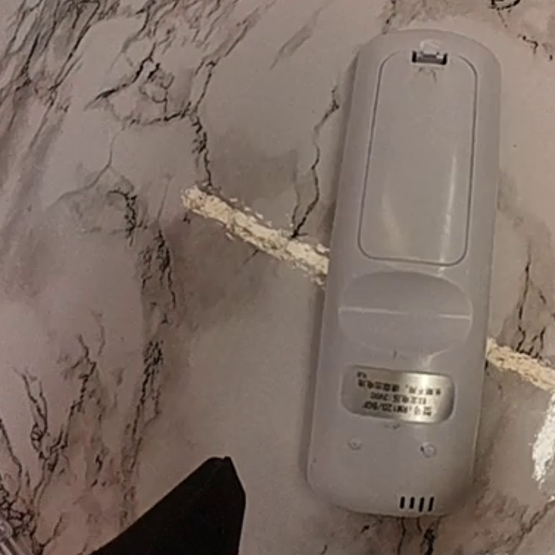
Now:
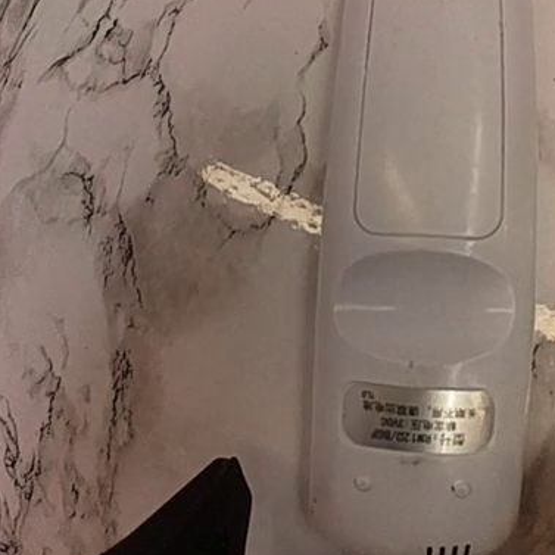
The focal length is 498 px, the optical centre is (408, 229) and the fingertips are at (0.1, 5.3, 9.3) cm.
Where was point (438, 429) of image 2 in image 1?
[413, 403]
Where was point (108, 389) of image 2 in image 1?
[139, 373]
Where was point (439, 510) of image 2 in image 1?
[411, 466]
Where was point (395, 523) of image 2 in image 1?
[377, 476]
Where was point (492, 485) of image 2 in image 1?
[451, 449]
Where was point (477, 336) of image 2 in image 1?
[444, 335]
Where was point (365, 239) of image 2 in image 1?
[365, 261]
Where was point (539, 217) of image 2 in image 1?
[495, 252]
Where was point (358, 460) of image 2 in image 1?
[352, 425]
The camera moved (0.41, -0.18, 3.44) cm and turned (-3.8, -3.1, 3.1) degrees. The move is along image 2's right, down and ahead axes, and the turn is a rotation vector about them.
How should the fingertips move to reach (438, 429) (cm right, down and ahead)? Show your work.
Same point in image 1: (413, 403)
Lens distortion: large, but it mostly cancels out here
Without the rotation = (413, 403) rotated by (3.8, 3.1, -3.1) degrees = (448, 366)
Parallax in y = 366 − 429 = -63 px
Pixels from centre = 366 − 229 = 137 px
Depth = (focal length × move down − pixels from centre × move ahead) ÷ parallax = (498 × (-0.18) − 137 × 3.44) ÷ (-63) = (-89.64 − 471.28) ÷ (-63) = -560.92 ÷ (-63) = 8.9 cm
Right of the camera ≈ 0.6 cm
Down from the camera ≈ 3.8 cm
Offset = (right, down, depth) − fingertips = (0.6, 3.8, 8.9) − (0.1, 5.3, 9.3) = (0.5, -1.5, -0.4) cm
Between the fingers? maybe
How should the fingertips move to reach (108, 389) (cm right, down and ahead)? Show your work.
Same point in image 1: (139, 373)
Lens distortion: too large to triangulate
Depth by eye ≈ 11.1 cm
Right of the camera ≈ -8.0 cm
Down from the camera ≈ 4.2 cm
Offset = (right, down, depth) − fingertips = (-8.0, 4.2, 11.1) − (0.1, 5.3, 9.3) = (-8.1, -1.1, 1.8) cm
Between the fingers? no
